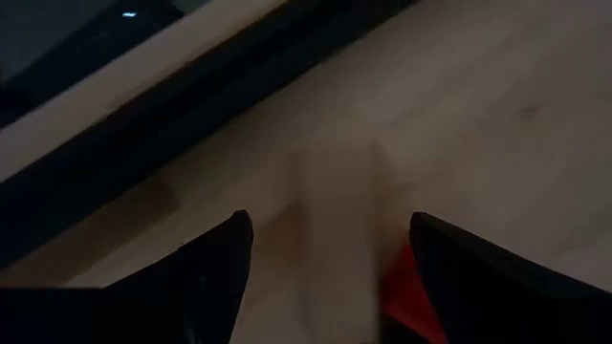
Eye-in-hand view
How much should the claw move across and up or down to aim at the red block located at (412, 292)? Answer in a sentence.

Centering the claw on the red block located at (412, 292) means moving it 1.2 inches to the right and 1.1 inches down.

